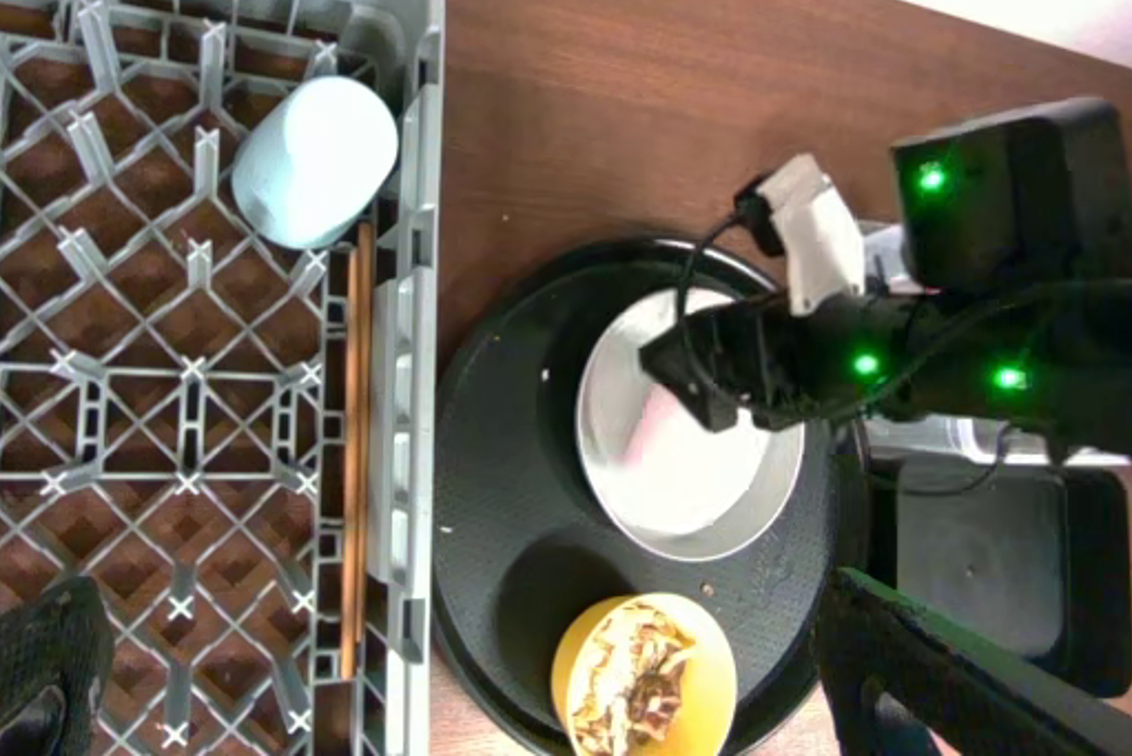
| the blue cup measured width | 6.4 centimetres |
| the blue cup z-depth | 33.7 centimetres |
